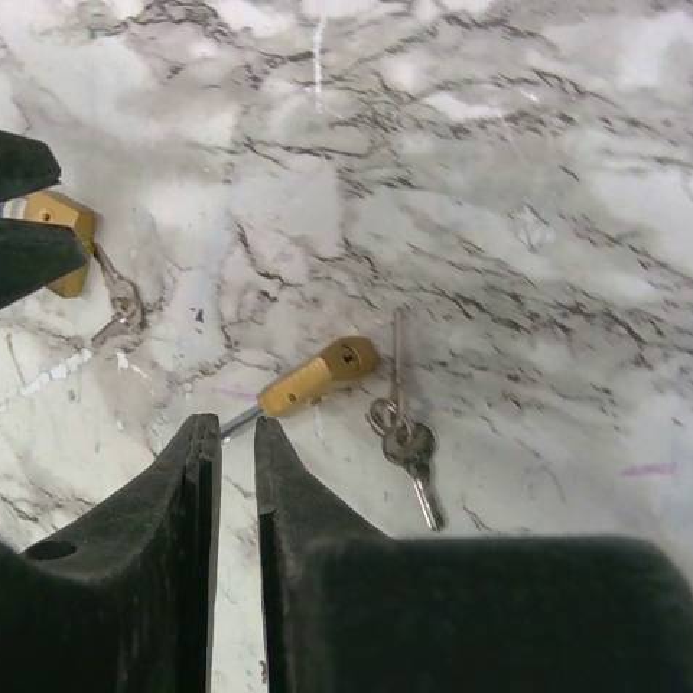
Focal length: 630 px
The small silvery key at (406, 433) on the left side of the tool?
No
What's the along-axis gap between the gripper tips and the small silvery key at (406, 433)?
1.9 centimeters
